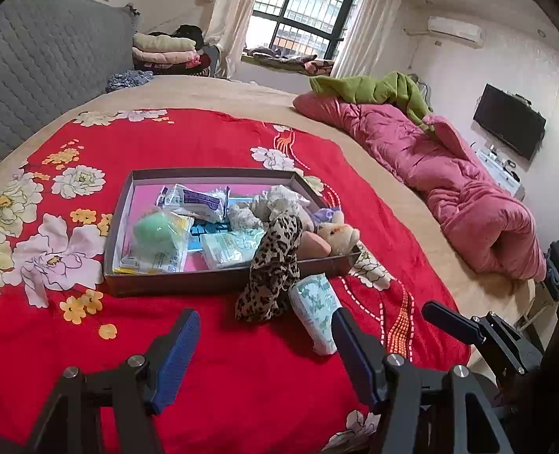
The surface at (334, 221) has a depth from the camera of 329 millimetres.
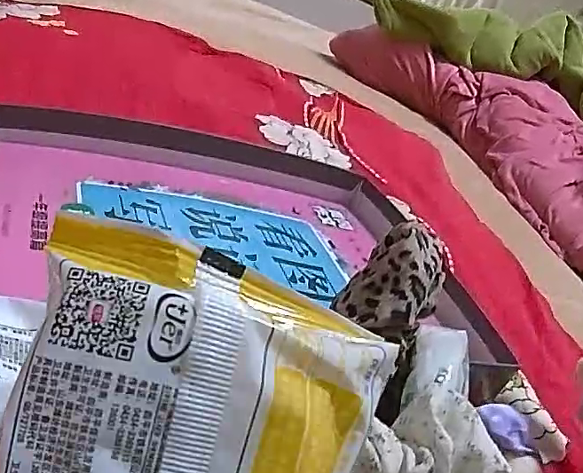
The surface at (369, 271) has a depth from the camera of 203 millimetres.
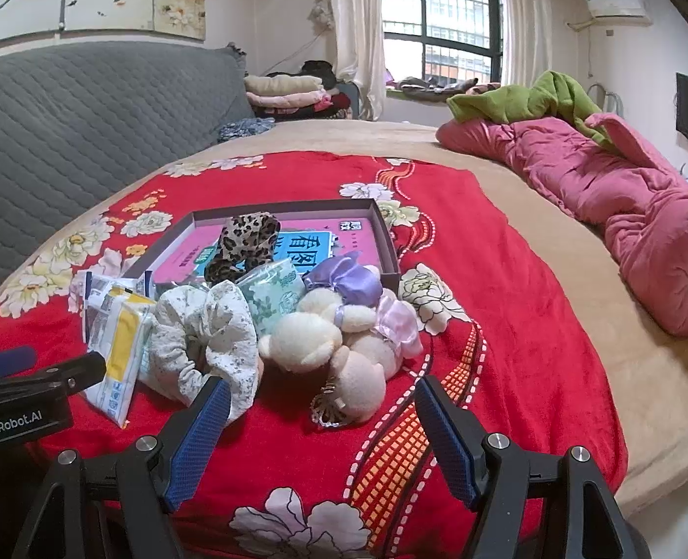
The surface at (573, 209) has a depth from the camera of 603 millimetres.
